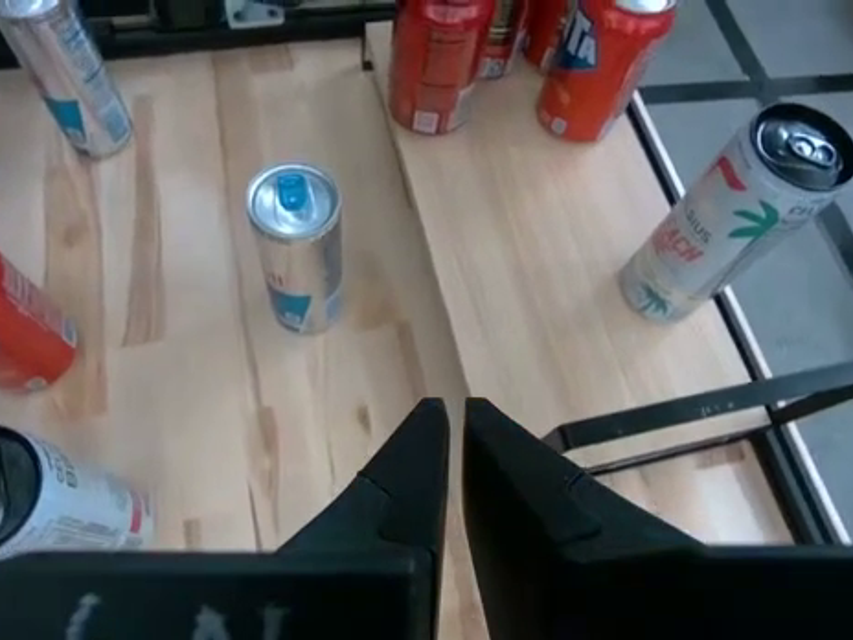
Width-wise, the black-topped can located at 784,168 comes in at 0.054 m.
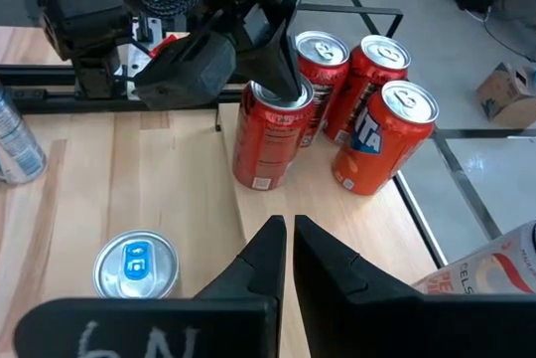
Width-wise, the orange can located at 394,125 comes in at 0.061 m.
